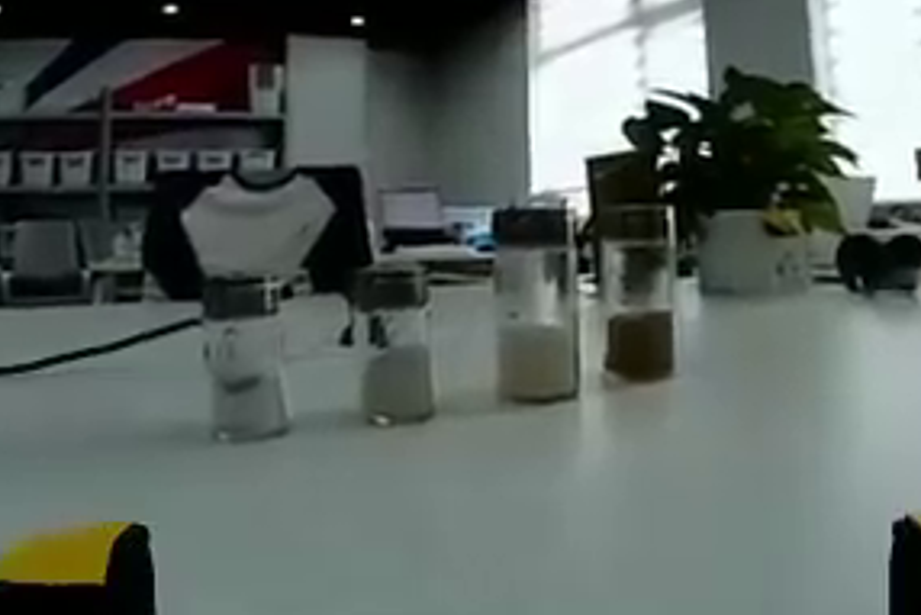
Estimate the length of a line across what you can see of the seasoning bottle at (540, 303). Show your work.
True size ~ 4.8 cm
Endpoints: (496, 306), (573, 302)
Size in the image = sqrt((573 - 496)**2 + (306 - 302)**2) = 77 px
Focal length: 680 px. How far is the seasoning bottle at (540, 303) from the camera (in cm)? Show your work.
Distance from the camera = focal length * true size / size in the image = 680 * 4.8 / 77 = 42.4 cm
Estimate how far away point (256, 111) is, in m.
4.759
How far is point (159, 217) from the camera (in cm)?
121.4
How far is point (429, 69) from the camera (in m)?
5.776
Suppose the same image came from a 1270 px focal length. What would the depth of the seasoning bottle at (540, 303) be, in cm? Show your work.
Distance from the camera = focal length * true size / size in the image = 1270 * 4.8 / 77 = 79.2 cm
